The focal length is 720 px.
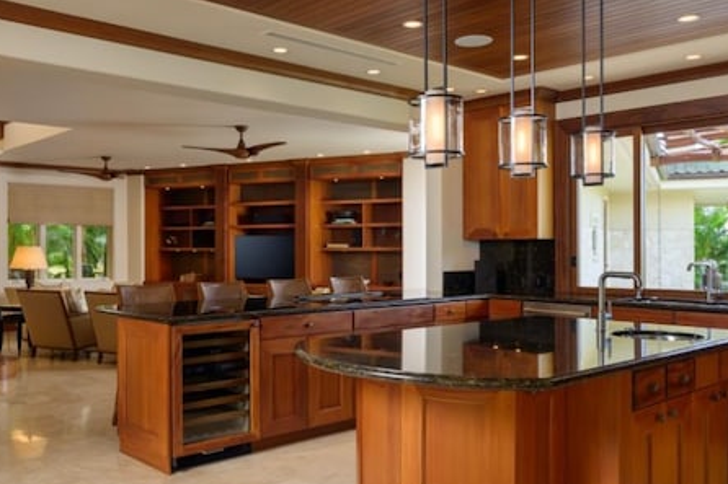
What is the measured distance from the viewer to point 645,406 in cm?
263

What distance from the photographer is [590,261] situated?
626 centimetres

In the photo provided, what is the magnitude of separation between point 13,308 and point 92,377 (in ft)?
7.74

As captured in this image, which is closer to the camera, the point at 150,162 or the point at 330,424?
the point at 330,424

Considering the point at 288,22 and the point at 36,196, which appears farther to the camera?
the point at 36,196

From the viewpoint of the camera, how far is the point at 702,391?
3.00 metres

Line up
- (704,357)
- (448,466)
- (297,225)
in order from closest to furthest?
(448,466), (704,357), (297,225)

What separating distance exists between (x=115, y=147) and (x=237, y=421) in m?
5.94

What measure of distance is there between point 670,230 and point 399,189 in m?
4.99

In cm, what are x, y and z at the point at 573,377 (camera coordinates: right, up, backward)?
(65, -42, -229)

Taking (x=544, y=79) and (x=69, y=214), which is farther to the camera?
(x=69, y=214)

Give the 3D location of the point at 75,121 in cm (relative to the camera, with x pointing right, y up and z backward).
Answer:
(-297, 124, -734)

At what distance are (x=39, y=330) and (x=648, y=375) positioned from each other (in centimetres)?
729

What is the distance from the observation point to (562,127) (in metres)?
6.42

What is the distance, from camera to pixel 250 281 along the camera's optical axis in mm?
11150

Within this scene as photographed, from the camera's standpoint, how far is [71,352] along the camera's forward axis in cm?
840

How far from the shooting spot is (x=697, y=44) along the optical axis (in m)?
4.96

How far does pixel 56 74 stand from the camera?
4.37 metres

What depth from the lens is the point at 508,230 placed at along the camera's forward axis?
21.1 ft

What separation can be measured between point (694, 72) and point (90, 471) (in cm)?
503

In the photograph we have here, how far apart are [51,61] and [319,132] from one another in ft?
13.9

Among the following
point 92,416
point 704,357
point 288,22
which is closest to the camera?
point 704,357

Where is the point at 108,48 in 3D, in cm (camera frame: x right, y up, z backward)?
(-156, 119, -438)
